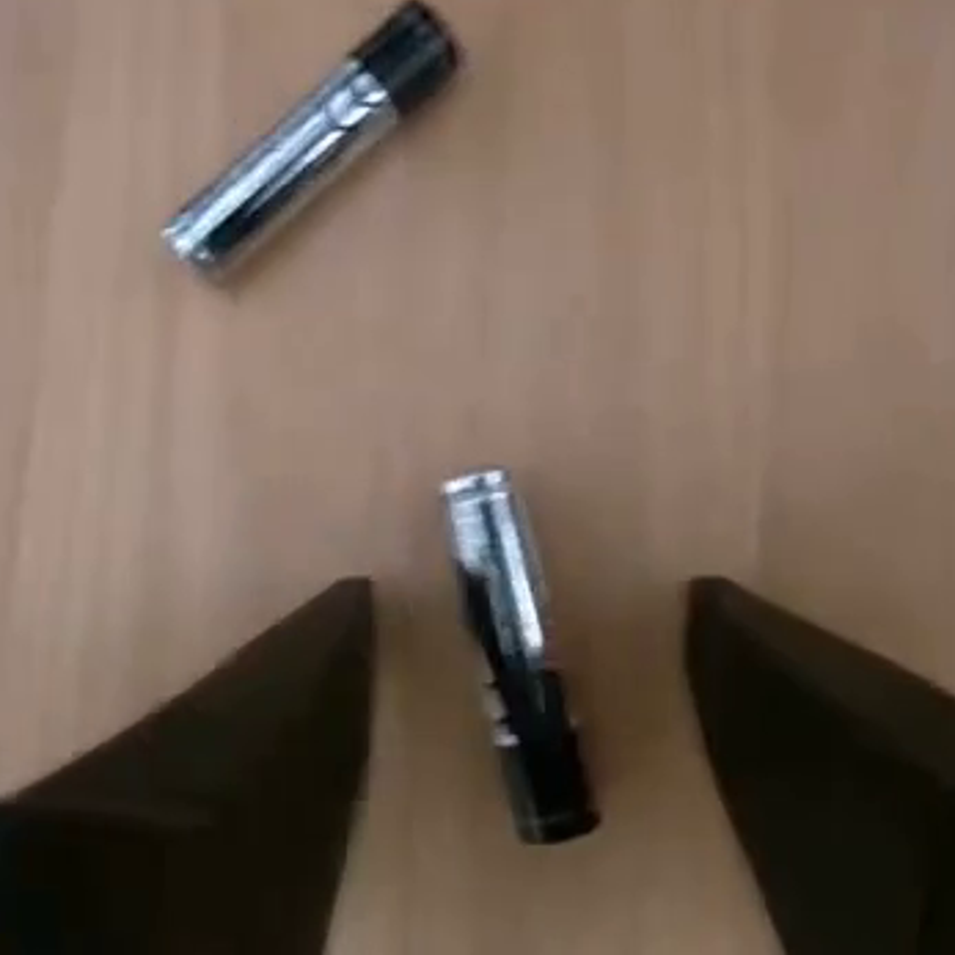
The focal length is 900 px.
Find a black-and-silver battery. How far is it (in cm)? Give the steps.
Location: (496, 560)
Endpoints: (476, 475), (560, 839)
Size in pixels = √((560 - 476)² + (839 - 475)²) = 374 px
Real size ≈ 4.3 cm
Depth = focal length · real size / size in pixels = 900 · 4.3 / 374 = 10.3 cm
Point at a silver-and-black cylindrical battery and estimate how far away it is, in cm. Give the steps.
Location: (386, 78)
Endpoints: (188, 261), (445, 24)
Size in pixels = √((445 - 188)² + (261 - 24)²) = 350 px
Real size ≈ 4.2 cm
Depth = focal length · real size / size in pixels = 900 · 4.2 / 350 = 10.8 cm
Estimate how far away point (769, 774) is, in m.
0.085
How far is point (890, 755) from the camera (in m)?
0.066
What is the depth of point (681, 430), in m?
0.109
